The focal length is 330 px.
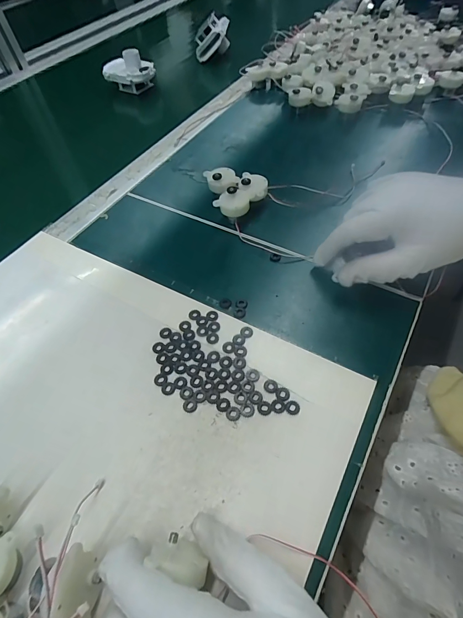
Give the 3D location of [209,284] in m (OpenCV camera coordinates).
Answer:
(-0.021, -0.024, 0.325)

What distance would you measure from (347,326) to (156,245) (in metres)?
0.21

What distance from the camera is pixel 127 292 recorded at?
0.32 meters

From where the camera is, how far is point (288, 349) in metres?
0.28

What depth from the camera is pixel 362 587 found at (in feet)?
1.01

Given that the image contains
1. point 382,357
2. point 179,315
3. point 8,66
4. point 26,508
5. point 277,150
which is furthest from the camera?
point 8,66

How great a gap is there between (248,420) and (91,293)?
7.70 inches

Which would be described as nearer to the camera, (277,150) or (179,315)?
(179,315)

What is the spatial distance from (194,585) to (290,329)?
7.28 inches

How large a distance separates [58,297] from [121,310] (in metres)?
0.07

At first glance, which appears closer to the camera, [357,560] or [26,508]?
[26,508]

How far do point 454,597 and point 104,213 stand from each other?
1.580 feet

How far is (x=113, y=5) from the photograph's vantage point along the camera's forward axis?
3.364 ft

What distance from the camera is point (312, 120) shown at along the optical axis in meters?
0.49

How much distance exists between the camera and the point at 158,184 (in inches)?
16.56

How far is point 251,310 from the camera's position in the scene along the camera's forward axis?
0.30 m

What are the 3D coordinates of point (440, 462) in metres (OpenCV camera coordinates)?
(0.175, 0.128, 0.279)

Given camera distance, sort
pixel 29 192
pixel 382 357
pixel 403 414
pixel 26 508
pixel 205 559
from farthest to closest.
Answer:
1. pixel 29 192
2. pixel 403 414
3. pixel 382 357
4. pixel 26 508
5. pixel 205 559

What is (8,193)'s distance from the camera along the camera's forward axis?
33.65 inches

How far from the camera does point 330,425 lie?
23.9cm

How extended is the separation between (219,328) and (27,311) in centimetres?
18.6

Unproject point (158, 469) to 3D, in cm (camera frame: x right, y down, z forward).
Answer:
(-5.1, 11.1, 23.1)

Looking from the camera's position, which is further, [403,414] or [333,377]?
[403,414]
